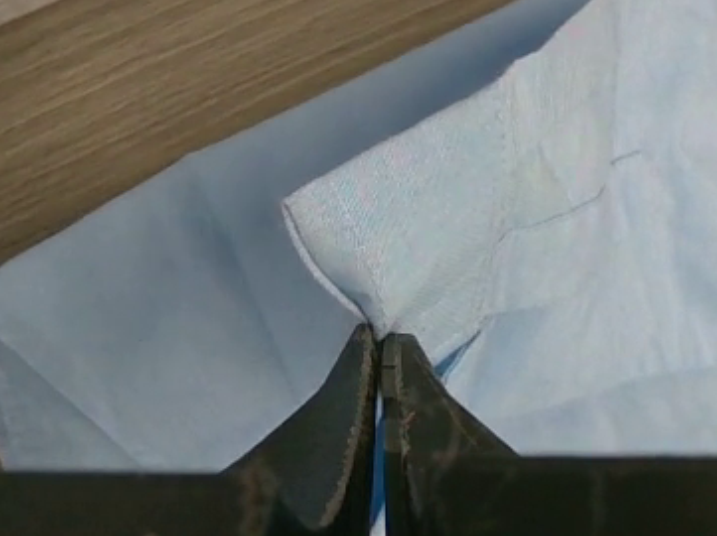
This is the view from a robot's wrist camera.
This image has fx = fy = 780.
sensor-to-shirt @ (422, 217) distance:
152 mm
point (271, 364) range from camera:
271 mm
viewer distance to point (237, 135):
268 mm
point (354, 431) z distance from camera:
95 mm
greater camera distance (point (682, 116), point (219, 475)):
point (682, 116)
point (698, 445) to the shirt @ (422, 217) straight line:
186 mm
